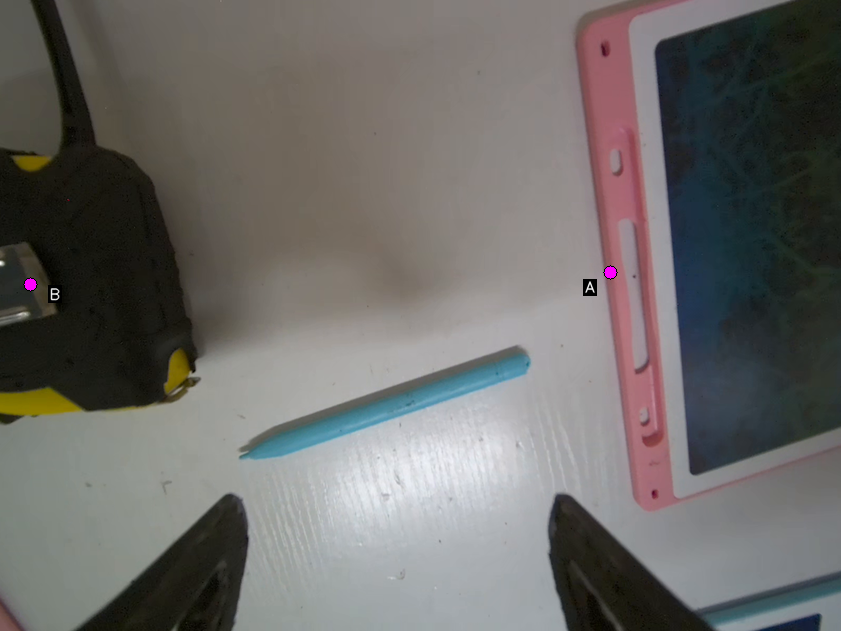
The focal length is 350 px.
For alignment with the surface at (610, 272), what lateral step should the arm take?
8.5 cm to the right
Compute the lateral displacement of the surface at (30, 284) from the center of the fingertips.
9.8 cm to the left
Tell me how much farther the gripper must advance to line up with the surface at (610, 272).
7.0 cm
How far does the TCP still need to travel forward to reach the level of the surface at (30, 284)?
2.4 cm
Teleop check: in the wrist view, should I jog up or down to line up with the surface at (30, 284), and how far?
5.2 cm up
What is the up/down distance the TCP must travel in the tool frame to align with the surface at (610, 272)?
3.8 cm up
